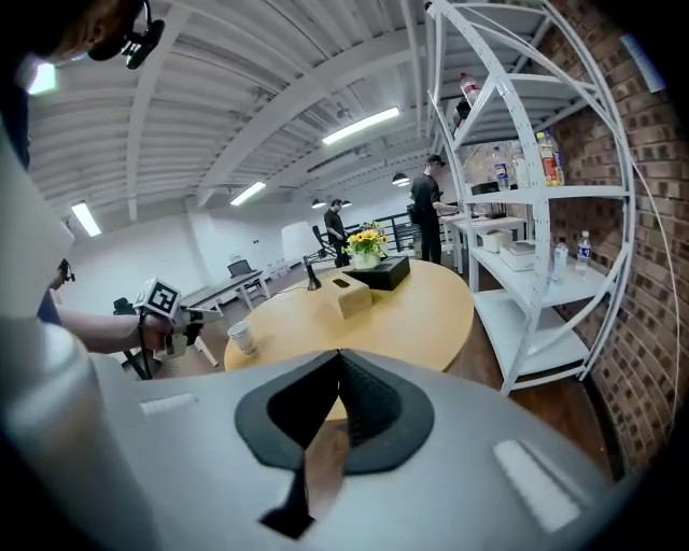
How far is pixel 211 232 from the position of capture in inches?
134.58

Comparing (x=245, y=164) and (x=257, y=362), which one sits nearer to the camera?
(x=257, y=362)

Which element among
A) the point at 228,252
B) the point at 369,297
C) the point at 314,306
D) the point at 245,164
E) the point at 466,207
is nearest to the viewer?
the point at 369,297

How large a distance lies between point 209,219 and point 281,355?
4.631 m

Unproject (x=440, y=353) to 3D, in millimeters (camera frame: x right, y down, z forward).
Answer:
(194, 165, 281)

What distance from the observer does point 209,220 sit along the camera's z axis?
10.995 feet

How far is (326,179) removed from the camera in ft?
14.668

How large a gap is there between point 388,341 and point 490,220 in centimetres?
173.8

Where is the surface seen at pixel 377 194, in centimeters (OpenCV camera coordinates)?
(100.3, -231.9, 461.6)

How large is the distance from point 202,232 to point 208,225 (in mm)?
247

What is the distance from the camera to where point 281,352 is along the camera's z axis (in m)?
0.422

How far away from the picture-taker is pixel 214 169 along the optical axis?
2.176m

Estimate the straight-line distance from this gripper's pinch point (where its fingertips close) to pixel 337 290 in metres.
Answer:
0.438

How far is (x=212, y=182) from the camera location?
232.3 cm

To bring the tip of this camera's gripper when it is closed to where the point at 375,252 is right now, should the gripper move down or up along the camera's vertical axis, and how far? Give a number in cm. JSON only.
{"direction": "up", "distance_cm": 13.4}

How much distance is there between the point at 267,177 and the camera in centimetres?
367.8

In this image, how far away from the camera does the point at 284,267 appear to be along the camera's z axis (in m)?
5.402

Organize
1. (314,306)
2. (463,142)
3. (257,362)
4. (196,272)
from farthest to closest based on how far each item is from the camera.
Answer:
(196,272) → (463,142) → (314,306) → (257,362)

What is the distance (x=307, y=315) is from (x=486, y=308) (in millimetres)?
1273

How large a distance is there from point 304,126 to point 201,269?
3.736m

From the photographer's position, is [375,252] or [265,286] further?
[265,286]

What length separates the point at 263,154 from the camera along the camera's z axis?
2.576 m

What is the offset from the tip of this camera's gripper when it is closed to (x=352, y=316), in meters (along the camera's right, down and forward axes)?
(0.035, 0.093, 0.406)

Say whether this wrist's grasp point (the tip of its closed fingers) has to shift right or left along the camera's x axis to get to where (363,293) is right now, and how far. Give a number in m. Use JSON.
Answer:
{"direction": "right", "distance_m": 0.070}

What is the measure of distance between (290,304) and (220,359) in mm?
1727

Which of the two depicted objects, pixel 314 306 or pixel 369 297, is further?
pixel 314 306

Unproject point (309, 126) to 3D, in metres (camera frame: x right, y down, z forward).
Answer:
(-0.577, -2.435, 2.194)
